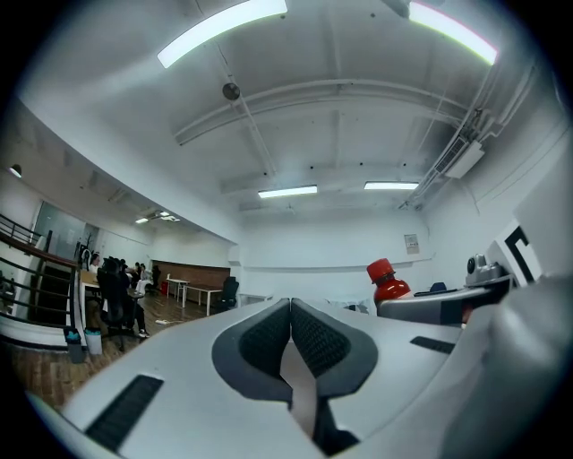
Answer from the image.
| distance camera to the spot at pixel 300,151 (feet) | 8.4 |
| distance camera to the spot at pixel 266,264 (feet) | 12.8 |
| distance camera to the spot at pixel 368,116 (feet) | 5.6 |
